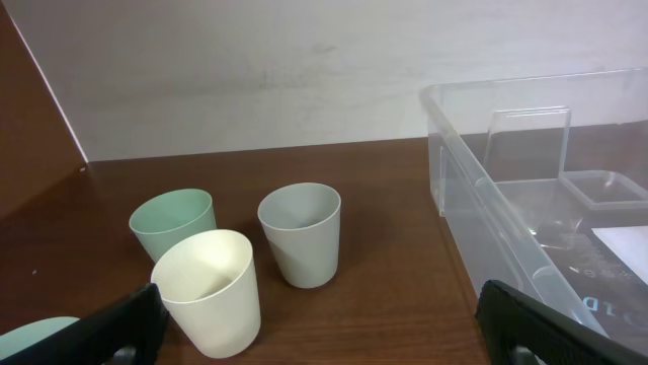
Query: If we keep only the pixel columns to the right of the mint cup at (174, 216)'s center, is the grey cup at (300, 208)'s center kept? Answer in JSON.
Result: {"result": "yes"}
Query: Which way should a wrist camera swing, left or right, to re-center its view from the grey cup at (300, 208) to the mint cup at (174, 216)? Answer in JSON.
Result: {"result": "left"}
